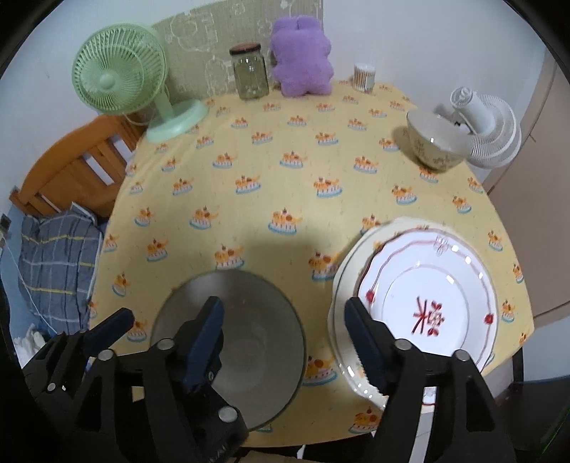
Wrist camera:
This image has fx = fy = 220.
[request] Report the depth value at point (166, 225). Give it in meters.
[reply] 0.29 meters
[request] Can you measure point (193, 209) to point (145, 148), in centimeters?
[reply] 28 centimeters
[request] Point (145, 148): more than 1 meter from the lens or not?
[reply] nope
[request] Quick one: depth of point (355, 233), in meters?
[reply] 0.26 meters
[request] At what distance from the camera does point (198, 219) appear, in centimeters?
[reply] 29 centimeters
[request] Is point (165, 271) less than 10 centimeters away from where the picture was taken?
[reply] nope
